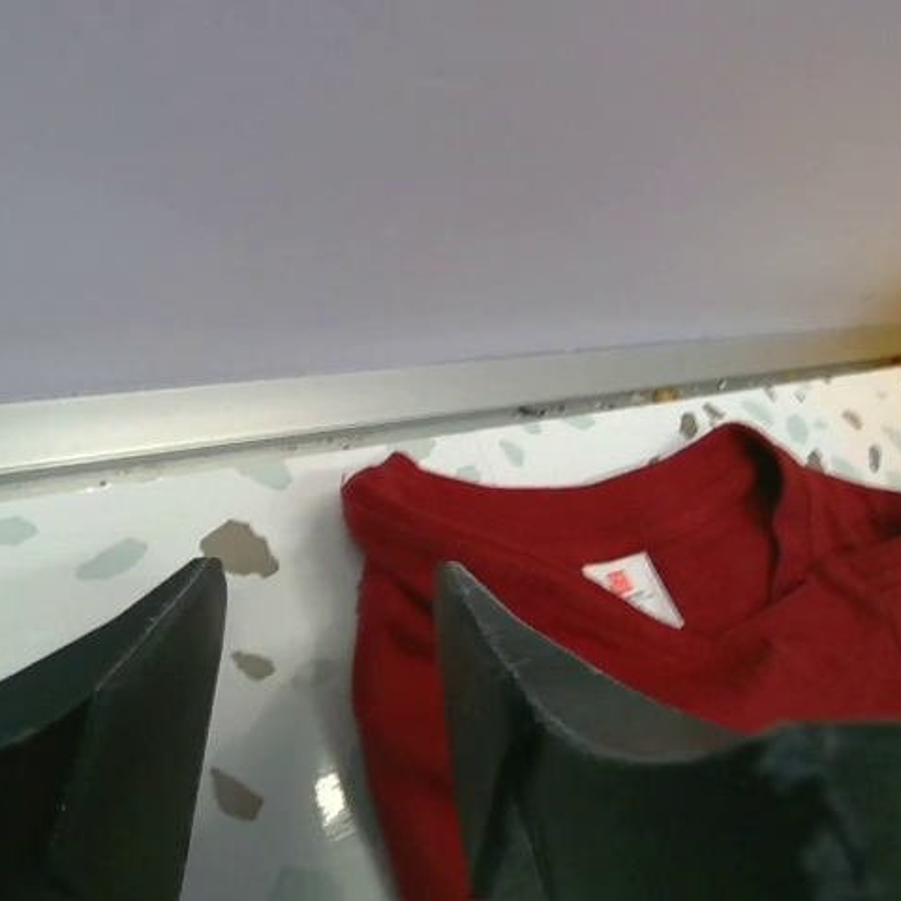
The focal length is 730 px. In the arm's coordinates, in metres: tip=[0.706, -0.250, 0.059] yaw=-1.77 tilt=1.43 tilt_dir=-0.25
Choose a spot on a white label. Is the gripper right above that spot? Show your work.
White label: at (627, 577)
Spot straight below the gripper: (279, 634)
Offset right in the picture ≈ 0.111 m
Offset up in the picture ≈ 0.033 m
Picture right, in the arm's axes = (cos(yaw), sin(yaw)) = (cos(-1.77), sin(-1.77)) = (-0.198, -0.980)
Picture up, in the arm's axes = (-sin(yaw), cos(yaw)) = (0.980, -0.198)
Move = offset right × picture right + offset up × picture up = 0.111 × (-0.198, -0.980) + 0.033 × (0.980, -0.198) = (0.010, -0.115) m
Goal = tip + move = (0.706, -0.250) + (0.010, -0.115) = (0.716, -0.365) m
Length of the move = √(0.010² + (-0.115)²) = 0.115 m
Lined up (within 0.02 m)? 0.115 ≥ 0.02, so no
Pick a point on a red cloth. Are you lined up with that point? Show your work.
Red cloth: at (808, 580)
Spot straight below the gripper: (279, 634)
Offset right in the picture ≈ 0.186 m
Offset up in the picture ≈ 0.041 m
Picture right, in the arm's axes = (cos(yaw), sin(yaw)) = (cos(-1.77), sin(-1.77)) = (-0.198, -0.980)
Picture up, in the arm's axes = (-sin(yaw), cos(yaw)) = (0.980, -0.198)
Move = offset right × picture right + offset up × picture up = 0.186 × (-0.198, -0.980) + 0.041 × (0.980, -0.198) = (0.003, -0.190) m
Goal = tip + move = (0.706, -0.250) + (0.003, -0.190) = (0.709, -0.440) m
Length of the move = √(0.003² + (-0.190)²) = 0.190 m
Lined up (within 0.02 m)? 0.190 ≥ 0.02, so no
